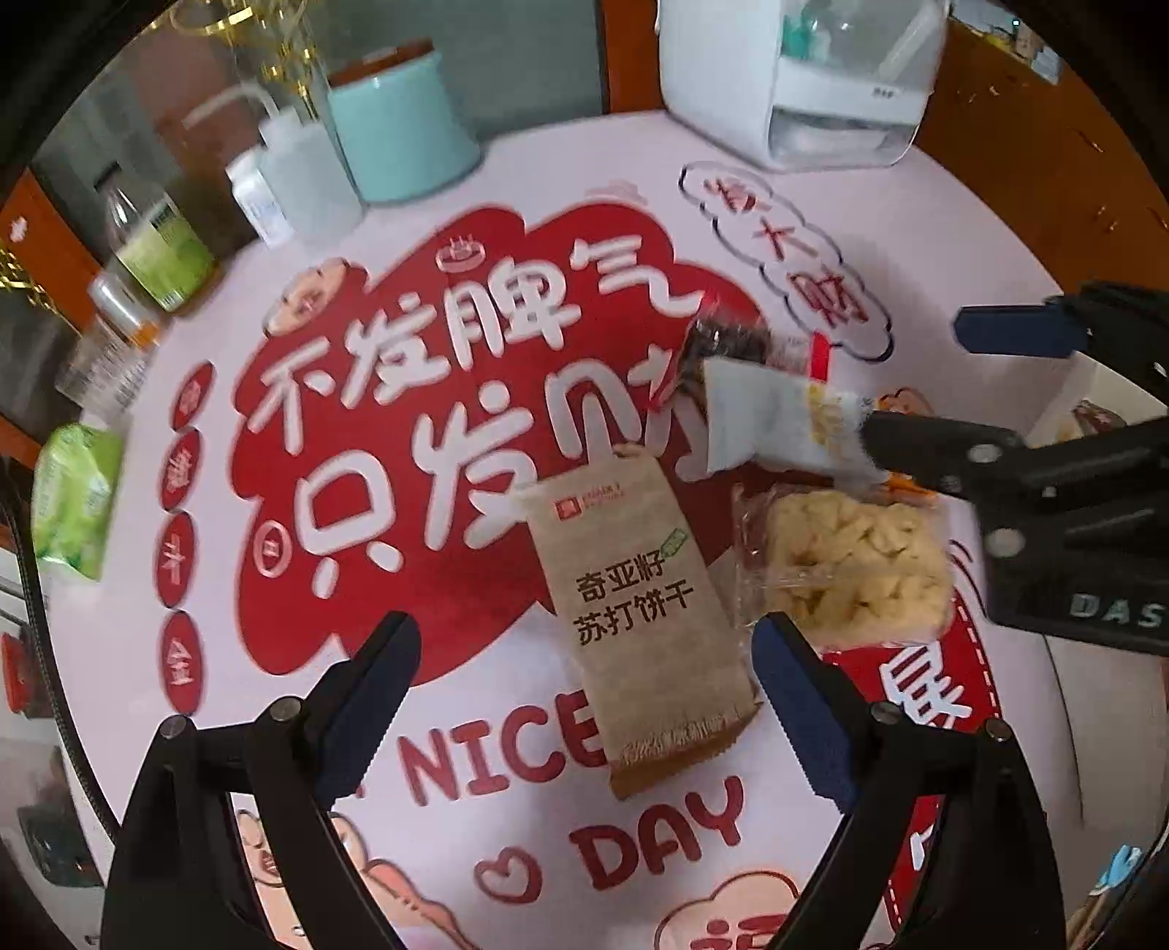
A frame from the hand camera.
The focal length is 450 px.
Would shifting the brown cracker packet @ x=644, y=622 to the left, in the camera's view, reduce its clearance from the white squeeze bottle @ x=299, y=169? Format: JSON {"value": "yes"}
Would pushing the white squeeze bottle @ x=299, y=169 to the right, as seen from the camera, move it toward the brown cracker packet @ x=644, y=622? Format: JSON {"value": "yes"}
